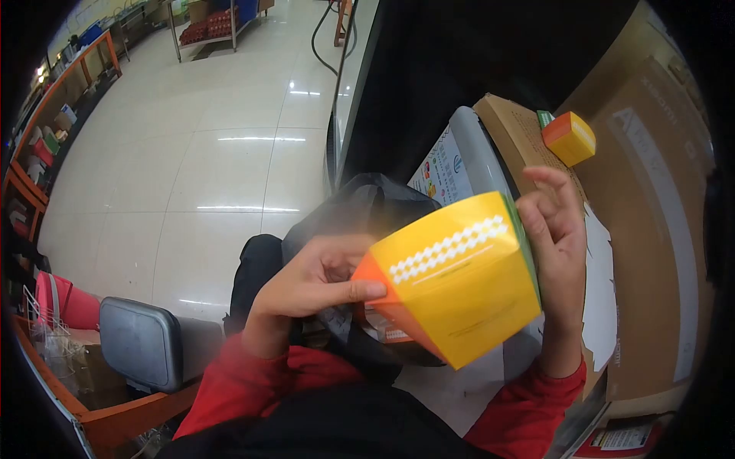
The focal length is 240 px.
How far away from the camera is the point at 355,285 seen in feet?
0.57

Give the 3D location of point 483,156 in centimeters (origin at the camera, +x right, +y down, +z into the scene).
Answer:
(23.3, -13.9, 40.0)

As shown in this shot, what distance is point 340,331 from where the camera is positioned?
11.65 inches

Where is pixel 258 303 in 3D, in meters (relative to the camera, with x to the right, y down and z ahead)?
(-0.100, 0.073, 0.203)

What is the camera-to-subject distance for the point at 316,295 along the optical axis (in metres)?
0.18

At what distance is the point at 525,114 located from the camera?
1.365 feet

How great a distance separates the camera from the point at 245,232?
1.05 metres

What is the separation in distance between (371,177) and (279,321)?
16.27 inches

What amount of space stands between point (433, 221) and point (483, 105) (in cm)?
42.4

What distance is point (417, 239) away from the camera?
158mm

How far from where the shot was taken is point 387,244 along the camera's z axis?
17.2cm

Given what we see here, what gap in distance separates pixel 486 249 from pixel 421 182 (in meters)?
0.54

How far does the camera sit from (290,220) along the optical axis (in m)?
1.13

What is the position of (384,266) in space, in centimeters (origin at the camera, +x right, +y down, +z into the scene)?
(1.6, 2.8, 17.3)

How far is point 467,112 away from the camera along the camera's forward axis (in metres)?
0.44
